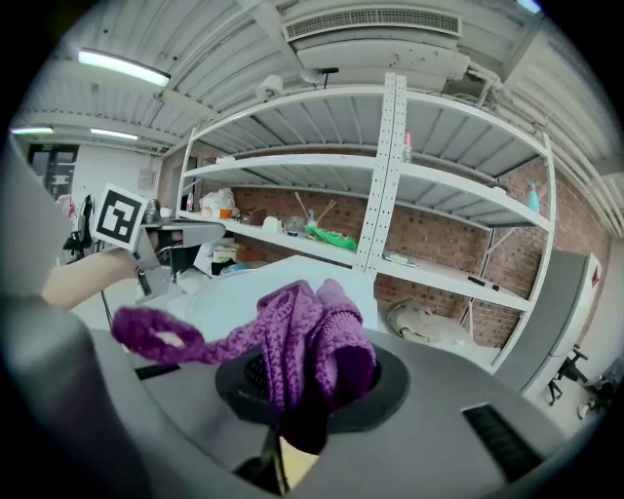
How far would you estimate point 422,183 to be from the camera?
23.89 inches

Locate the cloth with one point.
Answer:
(302,335)

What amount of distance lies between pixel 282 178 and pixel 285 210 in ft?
1.20

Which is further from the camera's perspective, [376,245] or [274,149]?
[274,149]

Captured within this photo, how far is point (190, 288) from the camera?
1.38m

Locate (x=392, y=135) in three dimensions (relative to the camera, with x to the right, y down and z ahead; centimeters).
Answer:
(33.5, -49.7, 49.7)

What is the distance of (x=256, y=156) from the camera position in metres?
1.58

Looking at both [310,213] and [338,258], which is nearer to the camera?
[338,258]

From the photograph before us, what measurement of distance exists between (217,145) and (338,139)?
1410 millimetres

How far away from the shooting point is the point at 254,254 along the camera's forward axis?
1.60m

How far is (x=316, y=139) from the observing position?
1155 mm

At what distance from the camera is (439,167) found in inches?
35.71

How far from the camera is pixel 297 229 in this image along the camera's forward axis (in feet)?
3.28

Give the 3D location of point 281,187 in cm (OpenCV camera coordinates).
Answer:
(-33.7, -63.5, 139.1)

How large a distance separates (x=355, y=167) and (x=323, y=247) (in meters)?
0.39

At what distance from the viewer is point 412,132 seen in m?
0.71

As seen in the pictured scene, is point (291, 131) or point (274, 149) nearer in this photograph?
point (291, 131)

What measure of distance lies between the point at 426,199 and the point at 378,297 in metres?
0.90
